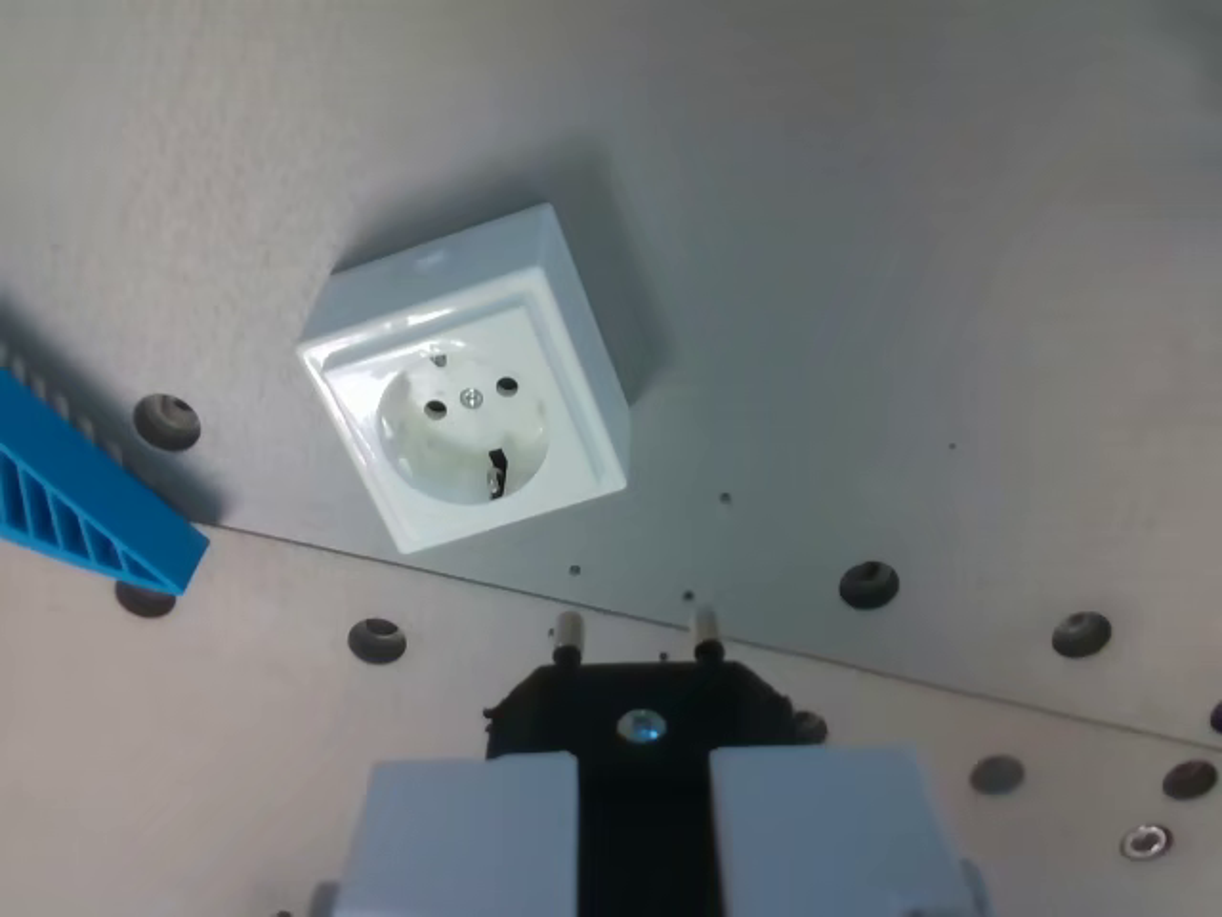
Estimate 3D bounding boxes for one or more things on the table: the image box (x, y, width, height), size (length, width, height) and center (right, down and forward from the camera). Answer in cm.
white power socket: [298, 204, 332, 350]; [6.1, 5.9, 5.0]; [-3.2, -2.2, 29.1] cm

